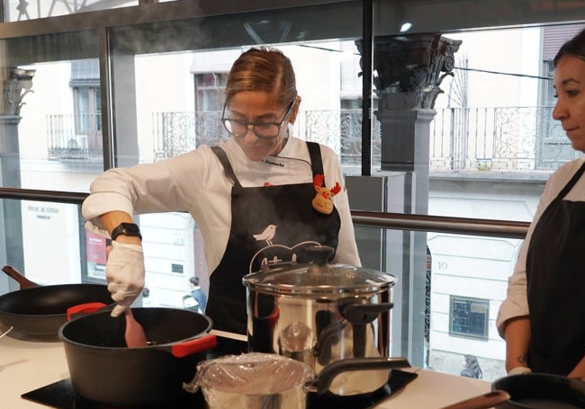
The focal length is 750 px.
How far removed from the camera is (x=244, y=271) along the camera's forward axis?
194cm

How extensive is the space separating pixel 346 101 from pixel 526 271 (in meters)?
1.72

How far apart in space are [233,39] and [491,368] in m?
1.94

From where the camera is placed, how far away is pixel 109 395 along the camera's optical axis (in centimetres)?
119

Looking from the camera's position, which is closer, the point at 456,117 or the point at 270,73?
the point at 270,73

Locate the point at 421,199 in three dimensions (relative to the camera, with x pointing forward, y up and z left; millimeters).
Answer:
(3364, 21, -565)

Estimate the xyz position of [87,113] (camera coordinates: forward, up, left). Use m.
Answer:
(4.31, 0.53, 1.19)

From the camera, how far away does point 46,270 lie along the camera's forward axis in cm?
458

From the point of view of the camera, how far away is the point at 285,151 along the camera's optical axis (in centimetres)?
202

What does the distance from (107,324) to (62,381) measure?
0.14m

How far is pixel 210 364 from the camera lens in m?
1.12

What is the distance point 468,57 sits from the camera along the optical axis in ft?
10.6

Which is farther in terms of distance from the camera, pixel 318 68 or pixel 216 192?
pixel 318 68

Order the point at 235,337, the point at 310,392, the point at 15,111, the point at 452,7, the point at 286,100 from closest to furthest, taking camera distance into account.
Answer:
the point at 310,392 < the point at 235,337 < the point at 286,100 < the point at 452,7 < the point at 15,111

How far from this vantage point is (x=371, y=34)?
3.31 meters

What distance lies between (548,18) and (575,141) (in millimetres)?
1367

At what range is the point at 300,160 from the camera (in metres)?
2.01

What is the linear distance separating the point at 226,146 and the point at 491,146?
153 centimetres

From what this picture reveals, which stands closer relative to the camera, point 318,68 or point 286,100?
point 286,100

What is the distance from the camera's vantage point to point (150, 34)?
13.2 feet

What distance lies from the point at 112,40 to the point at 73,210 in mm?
1036

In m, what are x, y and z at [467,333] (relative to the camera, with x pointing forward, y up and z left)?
(3.09, -0.53, -0.71)

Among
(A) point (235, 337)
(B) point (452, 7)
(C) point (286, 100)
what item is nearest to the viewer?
(A) point (235, 337)
